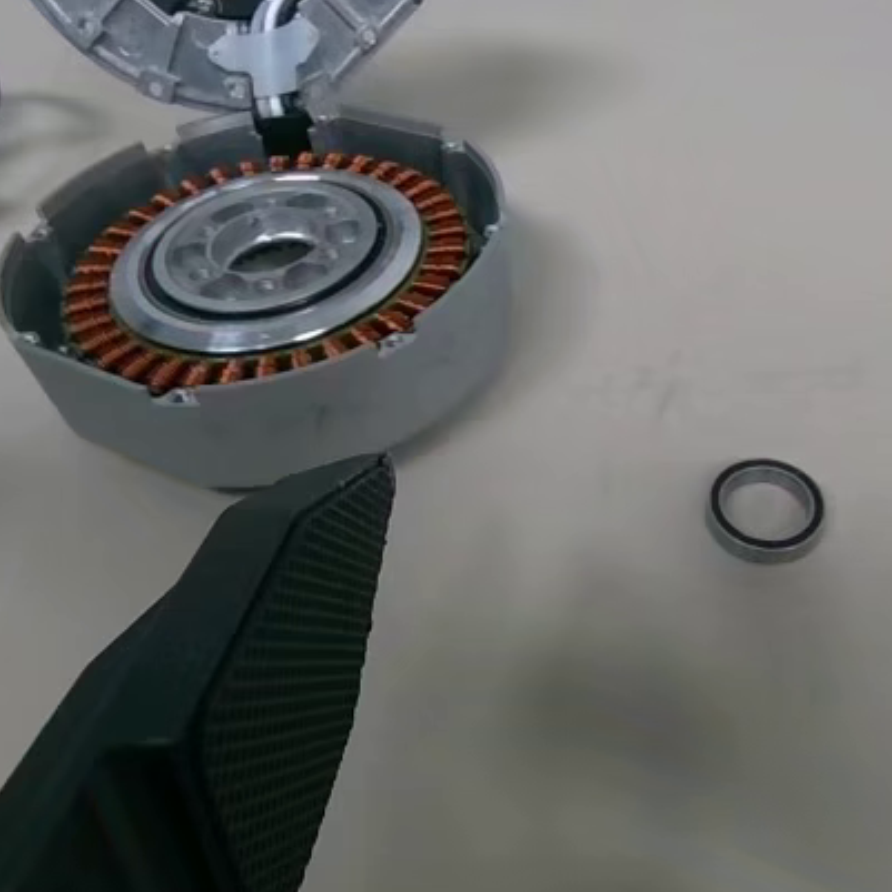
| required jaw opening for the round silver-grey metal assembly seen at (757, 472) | 1.9 cm |
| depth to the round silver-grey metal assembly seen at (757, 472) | 15.4 cm |
